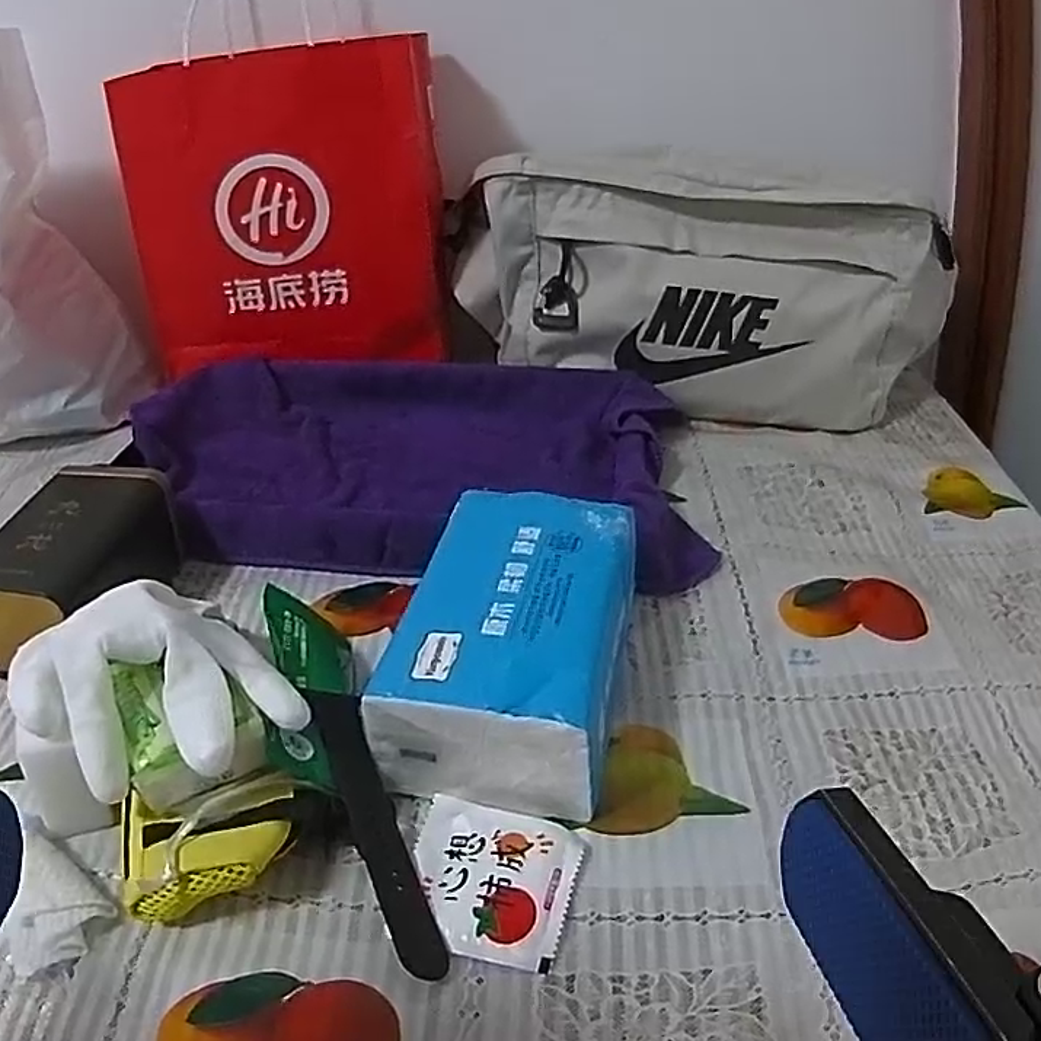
Moving the grey Nike pouch away from the photo's centre by pulling: which side is the puller on, left or right?
=> right
Would shifting the grey Nike pouch to the left, in the camera's view, reduce its clearance from the blue tissue pack?
=> yes
